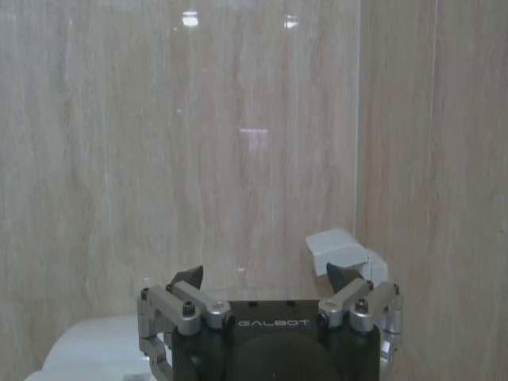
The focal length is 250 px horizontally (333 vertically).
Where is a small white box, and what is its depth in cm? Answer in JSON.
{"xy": [340, 251], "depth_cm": 48.8}
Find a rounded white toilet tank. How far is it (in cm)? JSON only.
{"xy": [94, 344], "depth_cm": 45.2}
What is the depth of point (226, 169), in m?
0.583
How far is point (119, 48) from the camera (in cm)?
56.0
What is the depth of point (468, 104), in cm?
31.7
